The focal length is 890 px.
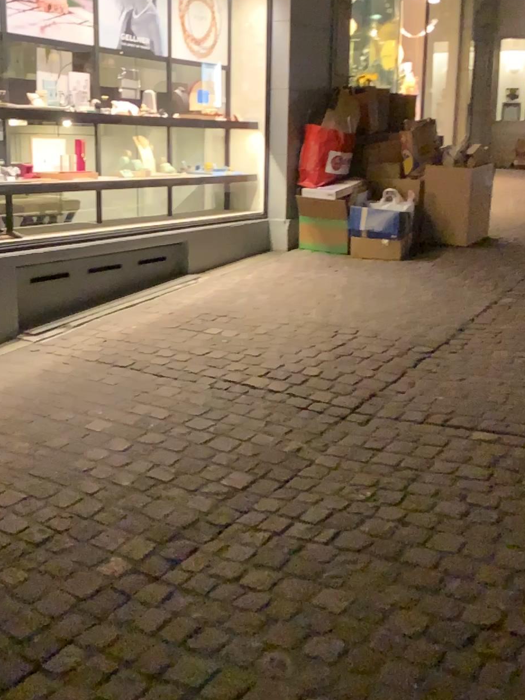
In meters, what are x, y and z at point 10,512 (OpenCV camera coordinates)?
(-0.82, 0.53, 2.96)

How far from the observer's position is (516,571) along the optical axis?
7.96ft

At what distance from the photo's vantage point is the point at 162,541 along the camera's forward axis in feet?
9.08

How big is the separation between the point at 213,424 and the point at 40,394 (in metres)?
0.84

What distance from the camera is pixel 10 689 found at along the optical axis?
2.17 m

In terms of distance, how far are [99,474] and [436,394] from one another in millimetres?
1473

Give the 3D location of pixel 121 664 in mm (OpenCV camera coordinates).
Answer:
(-343, 760, 2221)

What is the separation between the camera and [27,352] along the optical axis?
4.49 metres

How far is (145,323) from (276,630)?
284cm

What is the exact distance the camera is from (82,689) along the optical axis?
2.14m

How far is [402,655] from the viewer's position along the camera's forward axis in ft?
6.99

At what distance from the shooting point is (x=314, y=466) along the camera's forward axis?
10.6ft

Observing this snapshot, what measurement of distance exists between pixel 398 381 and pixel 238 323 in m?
1.18

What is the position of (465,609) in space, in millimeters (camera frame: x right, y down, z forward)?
(515, 654, 2284)

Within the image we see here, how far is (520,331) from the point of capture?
4.58 metres

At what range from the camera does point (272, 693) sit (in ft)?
6.75

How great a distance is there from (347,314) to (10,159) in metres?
2.06
